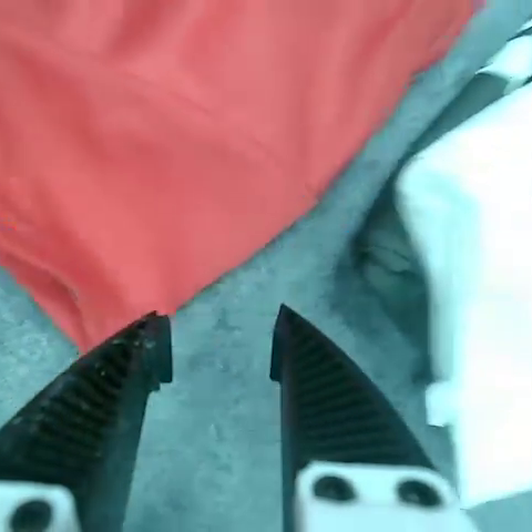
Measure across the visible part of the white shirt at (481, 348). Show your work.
True size ~ 15.6 cm
Endpoints: (481, 112), (481, 503)
Size in pixels = 503 - 112 = 391 px
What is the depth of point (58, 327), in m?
0.180
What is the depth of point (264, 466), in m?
0.221
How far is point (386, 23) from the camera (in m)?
0.206
